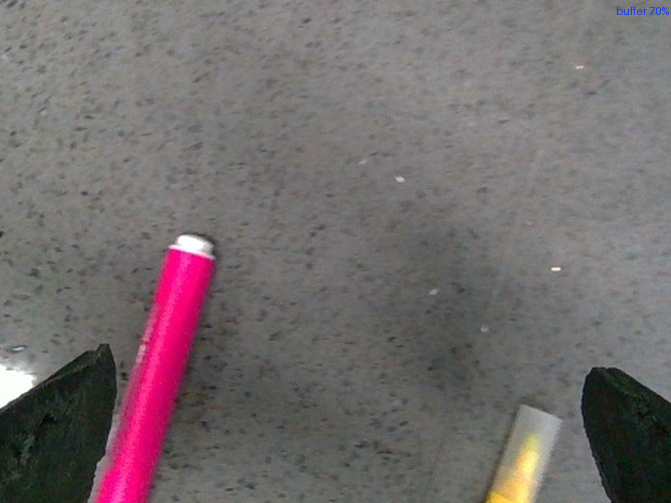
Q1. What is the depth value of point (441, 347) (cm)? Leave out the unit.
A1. 22.3

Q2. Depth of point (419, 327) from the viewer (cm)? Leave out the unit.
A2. 22.1

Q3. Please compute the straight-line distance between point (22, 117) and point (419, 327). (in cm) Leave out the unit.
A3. 15.6

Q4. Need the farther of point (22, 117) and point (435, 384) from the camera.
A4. point (435, 384)

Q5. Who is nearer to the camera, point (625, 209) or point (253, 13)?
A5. point (253, 13)

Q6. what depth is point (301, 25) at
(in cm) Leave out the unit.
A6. 21.4

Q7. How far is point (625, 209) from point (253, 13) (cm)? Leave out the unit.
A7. 17.5

